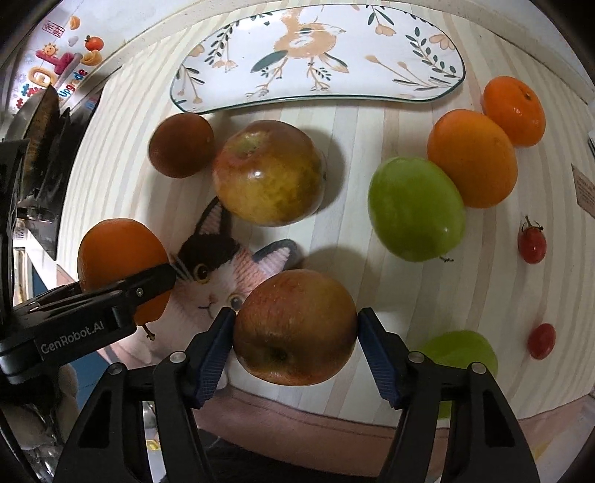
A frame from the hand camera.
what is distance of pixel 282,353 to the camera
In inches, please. 3.3
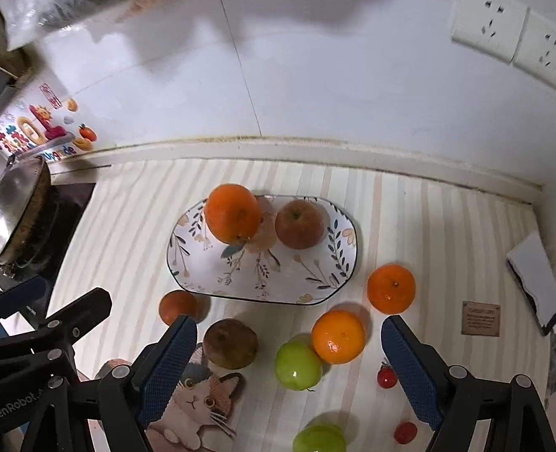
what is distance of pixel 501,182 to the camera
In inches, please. 13.1
